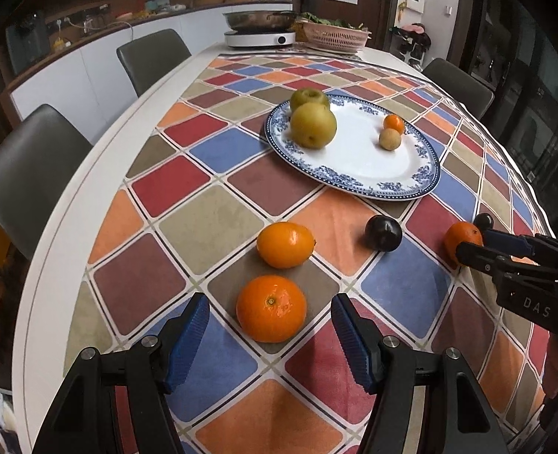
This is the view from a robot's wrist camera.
Q: Camera-wise, the point at (318, 49) or the point at (431, 331), which is closer?
A: point at (431, 331)
Q: Find the distance between the point at (455, 269) and the camera. Use cm. A rough figure will do.
A: 16
Q: For this image, determine the depth of the point at (238, 307). Use cm. A rough figure will do.
A: 12
Q: How far off is the point at (177, 260) from whoever took this picture in cm? A rough figure will do.
A: 16
